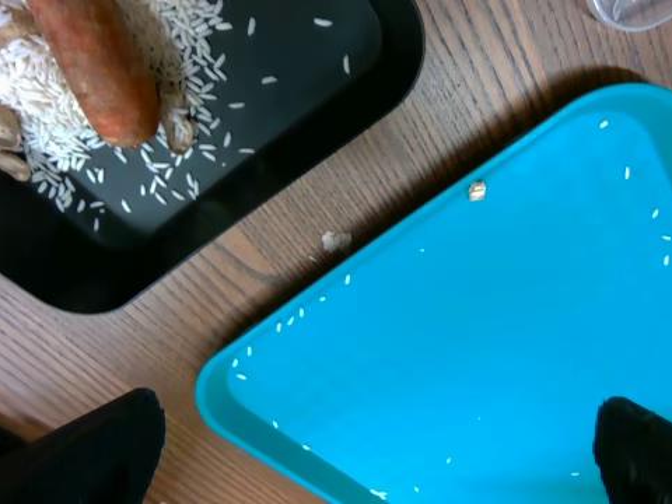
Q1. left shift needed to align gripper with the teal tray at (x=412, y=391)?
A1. no

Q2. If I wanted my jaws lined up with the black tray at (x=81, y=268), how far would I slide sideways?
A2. 13.6 cm to the left

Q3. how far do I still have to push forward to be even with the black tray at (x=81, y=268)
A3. 11.0 cm

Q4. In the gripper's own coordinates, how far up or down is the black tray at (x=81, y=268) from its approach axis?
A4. 2.4 cm down

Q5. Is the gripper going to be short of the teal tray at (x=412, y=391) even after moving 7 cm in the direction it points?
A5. yes

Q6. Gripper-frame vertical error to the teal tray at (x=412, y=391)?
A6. 13.4 cm down

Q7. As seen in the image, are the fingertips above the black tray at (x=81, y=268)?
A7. no

